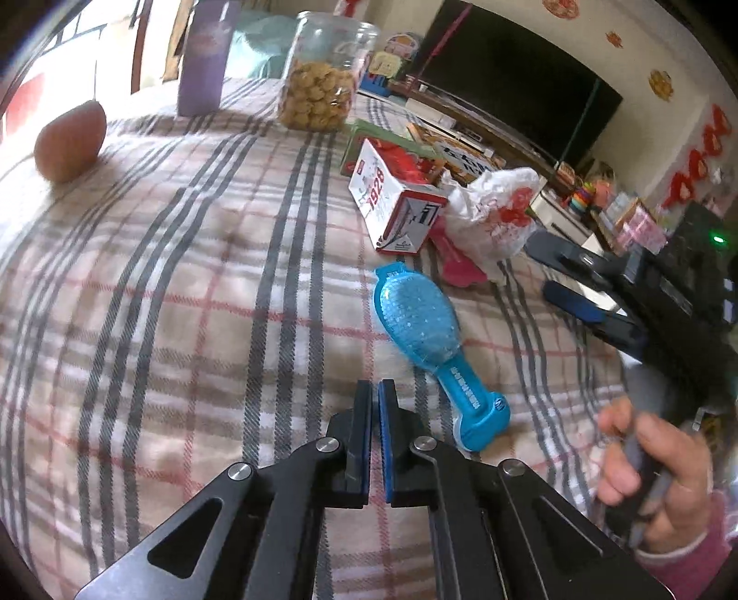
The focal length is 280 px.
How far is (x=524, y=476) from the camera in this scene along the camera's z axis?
6.1 cm

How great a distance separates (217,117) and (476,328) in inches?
14.71

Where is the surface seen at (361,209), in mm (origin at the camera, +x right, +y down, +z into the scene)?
(-8, -78, 197)

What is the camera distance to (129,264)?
0.110 m

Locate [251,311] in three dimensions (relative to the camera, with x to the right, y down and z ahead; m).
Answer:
(-0.056, -0.003, 0.125)

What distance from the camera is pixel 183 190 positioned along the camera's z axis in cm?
15.7

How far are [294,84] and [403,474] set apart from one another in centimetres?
35.5

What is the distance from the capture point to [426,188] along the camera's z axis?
157mm

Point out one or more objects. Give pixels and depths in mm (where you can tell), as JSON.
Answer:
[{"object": "blue hairbrush", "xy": [429, 333], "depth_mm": 132}, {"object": "purple tumbler", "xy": [203, 60]}, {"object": "pink scrap", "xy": [457, 268], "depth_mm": 187}]

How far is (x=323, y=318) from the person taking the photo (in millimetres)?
138

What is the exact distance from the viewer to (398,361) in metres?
0.140

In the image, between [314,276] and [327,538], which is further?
[314,276]

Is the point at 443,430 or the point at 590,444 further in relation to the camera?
the point at 590,444

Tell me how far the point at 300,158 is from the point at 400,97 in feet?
5.323

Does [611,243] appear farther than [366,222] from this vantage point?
Yes

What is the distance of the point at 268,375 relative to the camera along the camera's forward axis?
0.376 ft

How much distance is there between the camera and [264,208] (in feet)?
0.569

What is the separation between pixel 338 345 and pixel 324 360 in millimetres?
10
